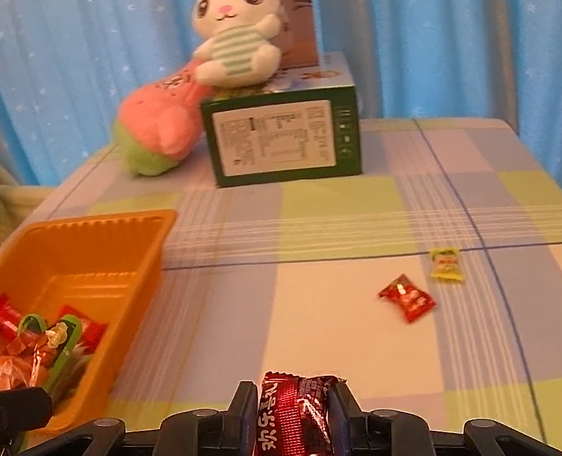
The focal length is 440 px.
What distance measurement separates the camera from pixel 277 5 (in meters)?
0.563

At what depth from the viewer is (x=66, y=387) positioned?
0.340 meters

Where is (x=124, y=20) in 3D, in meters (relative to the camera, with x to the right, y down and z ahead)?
(-0.361, -0.494, 0.922)

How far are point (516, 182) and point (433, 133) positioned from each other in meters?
0.203

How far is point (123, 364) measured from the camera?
379 mm

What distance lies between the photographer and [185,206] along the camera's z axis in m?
0.602

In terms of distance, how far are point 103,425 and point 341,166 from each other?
1.790 feet

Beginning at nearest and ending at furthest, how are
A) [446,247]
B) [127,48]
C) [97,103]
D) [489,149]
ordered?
1. [446,247]
2. [489,149]
3. [127,48]
4. [97,103]

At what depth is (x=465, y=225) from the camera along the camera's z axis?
48.0cm

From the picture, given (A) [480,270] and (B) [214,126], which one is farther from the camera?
(B) [214,126]

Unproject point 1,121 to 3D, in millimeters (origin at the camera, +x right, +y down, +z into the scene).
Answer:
(-948, -393, 1292)

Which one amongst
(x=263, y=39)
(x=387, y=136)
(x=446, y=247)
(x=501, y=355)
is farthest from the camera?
(x=387, y=136)

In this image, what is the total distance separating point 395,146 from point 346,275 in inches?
12.56

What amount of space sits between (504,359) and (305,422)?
271 millimetres

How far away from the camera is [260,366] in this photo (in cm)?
35.9

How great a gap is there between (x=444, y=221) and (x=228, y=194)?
288 millimetres

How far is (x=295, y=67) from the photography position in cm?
66.4

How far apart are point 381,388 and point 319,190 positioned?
315 millimetres

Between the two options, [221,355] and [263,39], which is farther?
[263,39]

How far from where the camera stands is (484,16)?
674mm

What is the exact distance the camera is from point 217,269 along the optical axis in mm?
478

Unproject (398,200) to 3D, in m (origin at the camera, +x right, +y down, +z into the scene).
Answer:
(0.144, -0.035, 0.540)

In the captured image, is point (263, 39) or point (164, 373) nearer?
point (164, 373)
